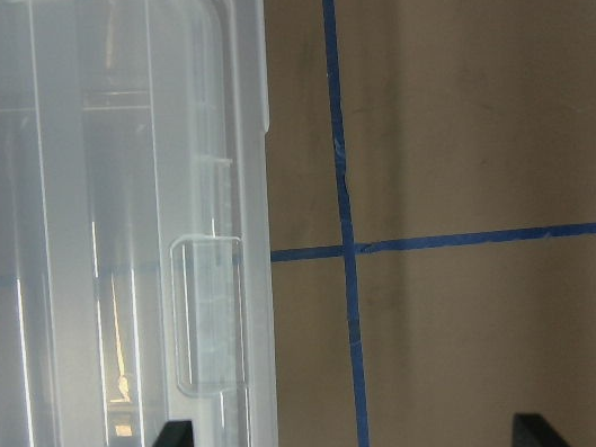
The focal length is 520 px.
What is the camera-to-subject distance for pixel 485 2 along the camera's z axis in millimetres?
449

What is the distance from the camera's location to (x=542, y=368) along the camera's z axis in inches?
18.12

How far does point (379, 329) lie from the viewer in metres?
0.460

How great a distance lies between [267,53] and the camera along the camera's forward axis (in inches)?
17.80

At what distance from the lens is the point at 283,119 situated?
45.4 cm

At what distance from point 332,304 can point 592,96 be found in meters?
0.289

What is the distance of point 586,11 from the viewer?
0.448m

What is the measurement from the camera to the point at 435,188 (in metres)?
0.455

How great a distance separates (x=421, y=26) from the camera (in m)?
0.450

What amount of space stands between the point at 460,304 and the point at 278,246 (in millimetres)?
169

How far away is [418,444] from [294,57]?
35.8 centimetres

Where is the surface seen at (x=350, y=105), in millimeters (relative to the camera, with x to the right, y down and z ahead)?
(46, -102, 453)

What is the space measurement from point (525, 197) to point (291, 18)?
25.5 centimetres

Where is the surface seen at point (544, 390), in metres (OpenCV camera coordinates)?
(0.222, 0.150, 0.461)

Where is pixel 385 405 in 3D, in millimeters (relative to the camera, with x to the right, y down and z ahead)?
(79, 164, 463)

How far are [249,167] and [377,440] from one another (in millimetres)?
302

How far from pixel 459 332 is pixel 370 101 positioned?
21.8 centimetres

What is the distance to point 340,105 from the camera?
1.488ft
